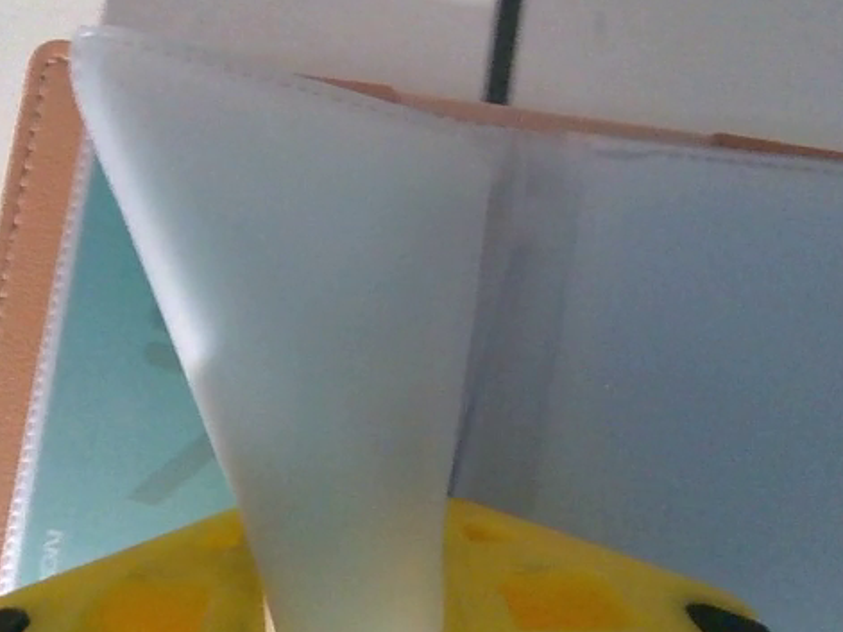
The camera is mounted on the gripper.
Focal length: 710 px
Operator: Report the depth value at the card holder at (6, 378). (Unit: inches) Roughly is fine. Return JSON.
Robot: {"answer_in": 5}
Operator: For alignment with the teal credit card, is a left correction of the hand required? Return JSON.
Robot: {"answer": true}
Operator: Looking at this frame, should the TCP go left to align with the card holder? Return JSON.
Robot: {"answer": true}
